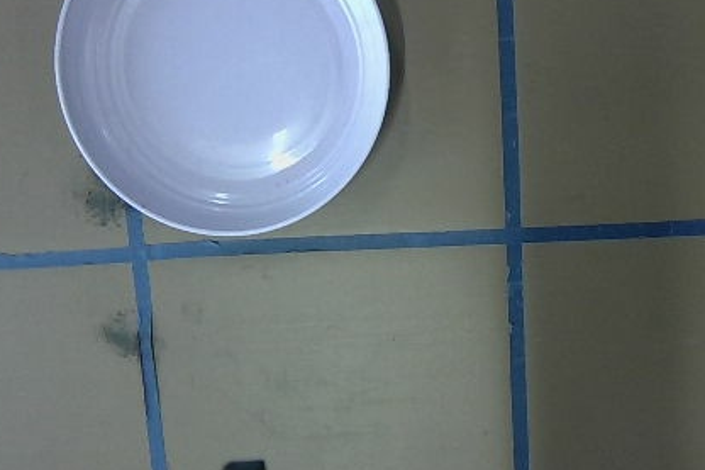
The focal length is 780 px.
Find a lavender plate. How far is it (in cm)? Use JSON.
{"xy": [224, 65], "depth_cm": 48.2}
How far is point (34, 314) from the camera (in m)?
0.513
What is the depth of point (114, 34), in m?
0.475
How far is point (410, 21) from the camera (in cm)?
47.8
